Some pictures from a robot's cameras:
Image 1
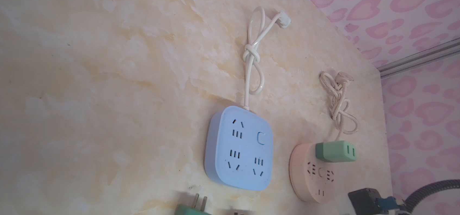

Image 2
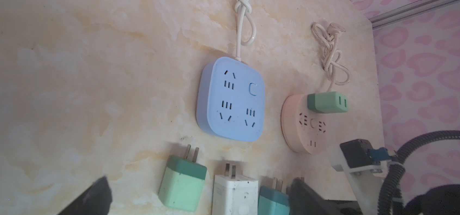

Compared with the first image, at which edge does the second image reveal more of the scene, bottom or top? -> Bottom
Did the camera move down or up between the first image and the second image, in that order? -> Down
